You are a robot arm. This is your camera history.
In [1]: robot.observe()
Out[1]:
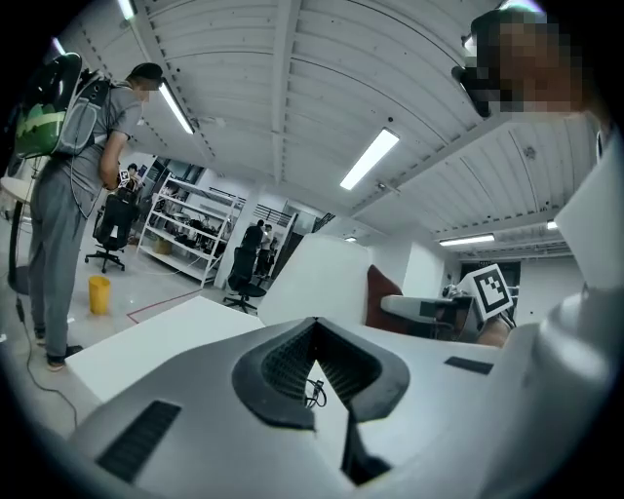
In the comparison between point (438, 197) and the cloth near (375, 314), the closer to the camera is the cloth near (375, 314).
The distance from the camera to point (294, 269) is 0.8 ft.
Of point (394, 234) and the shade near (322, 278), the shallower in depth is the shade near (322, 278).
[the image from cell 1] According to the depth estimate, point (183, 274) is 8.3 ft from the camera.
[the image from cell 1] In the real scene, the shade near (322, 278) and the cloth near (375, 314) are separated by 0.3 ft, point to point.
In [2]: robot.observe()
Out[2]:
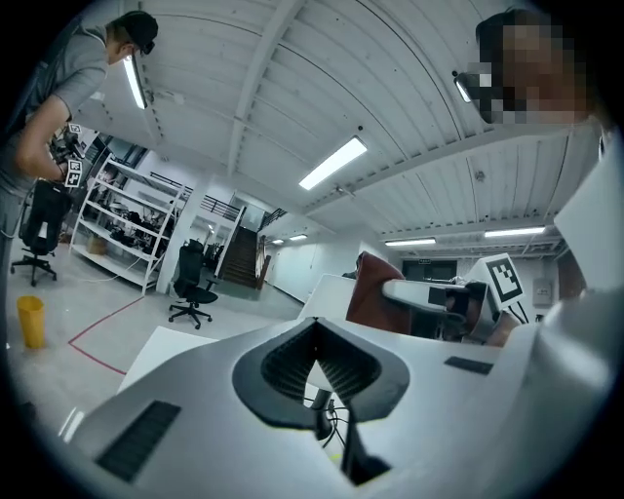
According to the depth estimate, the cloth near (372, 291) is 0.6 ft from the camera.
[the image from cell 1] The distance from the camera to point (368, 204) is 9.6 ft.
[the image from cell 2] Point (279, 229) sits 16.0 ft from the camera.
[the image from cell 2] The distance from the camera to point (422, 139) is 4.1 ft.
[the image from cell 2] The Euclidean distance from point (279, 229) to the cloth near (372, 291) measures 16.1 ft.
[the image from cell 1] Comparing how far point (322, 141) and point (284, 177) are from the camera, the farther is point (284, 177).
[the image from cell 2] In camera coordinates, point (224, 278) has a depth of 13.6 ft.
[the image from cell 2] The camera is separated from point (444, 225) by 8.4 ft.
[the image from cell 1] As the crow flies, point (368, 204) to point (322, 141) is 5.1 ft.
